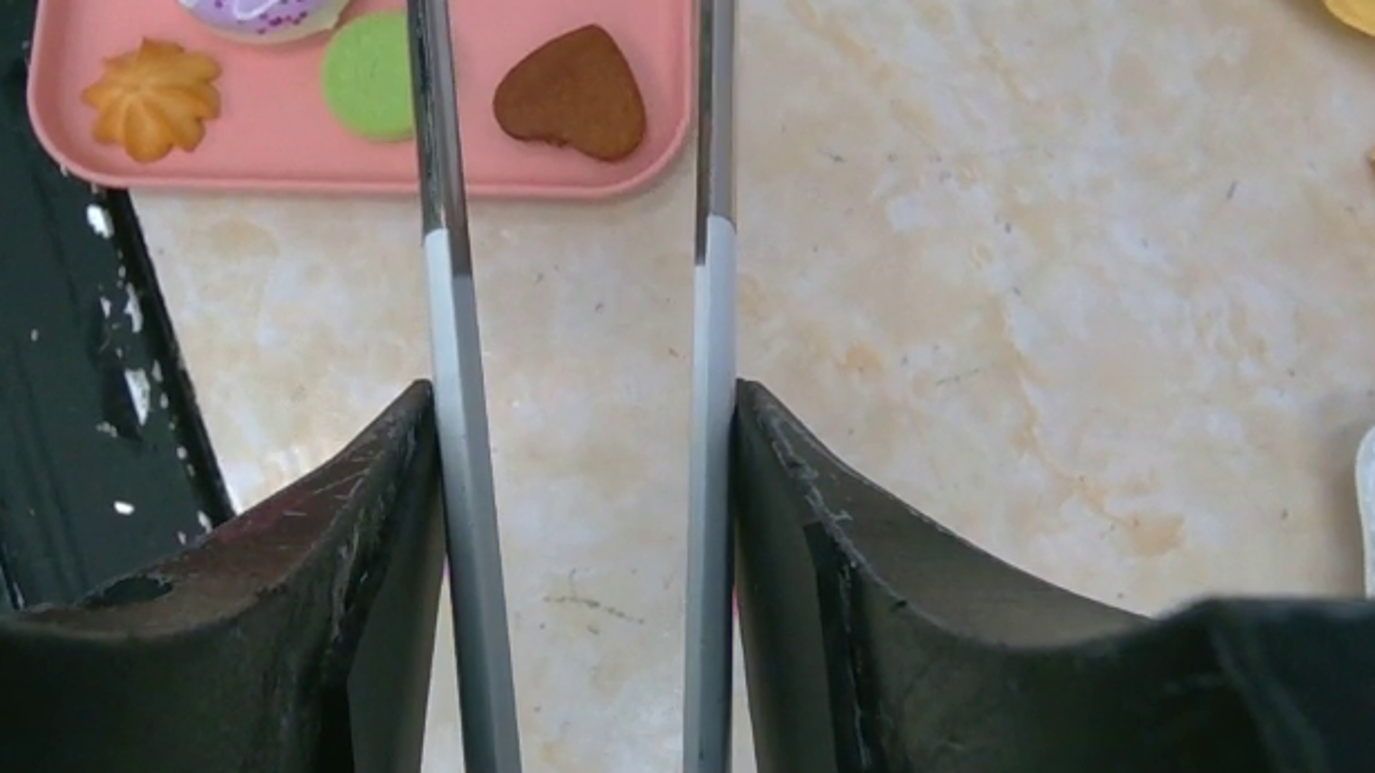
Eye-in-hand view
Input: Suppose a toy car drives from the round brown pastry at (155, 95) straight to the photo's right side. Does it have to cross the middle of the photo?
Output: Yes
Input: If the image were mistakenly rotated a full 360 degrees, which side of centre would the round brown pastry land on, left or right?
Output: Left
